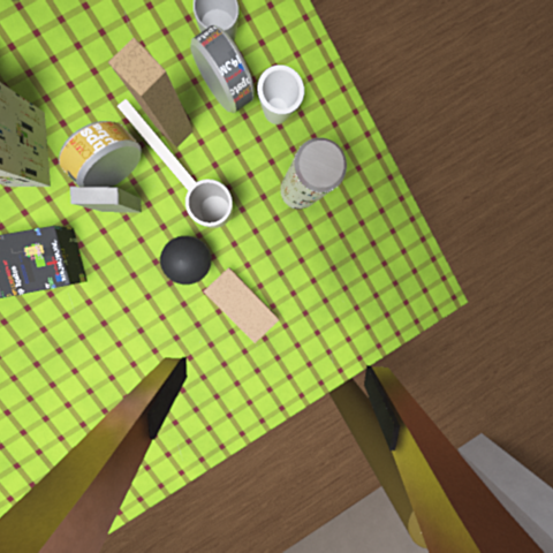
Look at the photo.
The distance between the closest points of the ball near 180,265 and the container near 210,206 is 0.02 metres.
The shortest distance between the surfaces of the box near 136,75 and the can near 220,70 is 0.05 metres.
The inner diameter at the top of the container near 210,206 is 0.05 metres.
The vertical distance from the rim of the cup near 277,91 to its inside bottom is 0.05 metres.
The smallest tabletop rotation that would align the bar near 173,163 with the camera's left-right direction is 50°.
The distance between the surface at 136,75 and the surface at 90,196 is 0.14 metres.
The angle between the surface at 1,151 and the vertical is 0°.
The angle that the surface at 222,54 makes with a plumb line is 82°.
